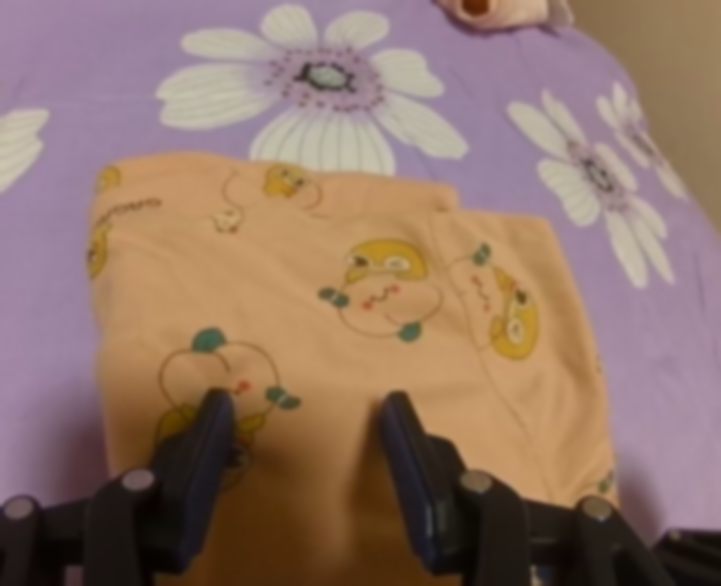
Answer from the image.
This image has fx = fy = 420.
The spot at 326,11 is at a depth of 34.4 centimetres.
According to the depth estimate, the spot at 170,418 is 9.3 centimetres from the camera.
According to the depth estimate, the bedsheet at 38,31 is 21.2 centimetres from the camera.
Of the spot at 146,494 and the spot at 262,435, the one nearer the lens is the spot at 146,494.
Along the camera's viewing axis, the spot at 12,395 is 10.1 centimetres out.
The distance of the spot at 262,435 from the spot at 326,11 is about 39.2 centimetres.
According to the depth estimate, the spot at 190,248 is 12.7 centimetres from the camera.
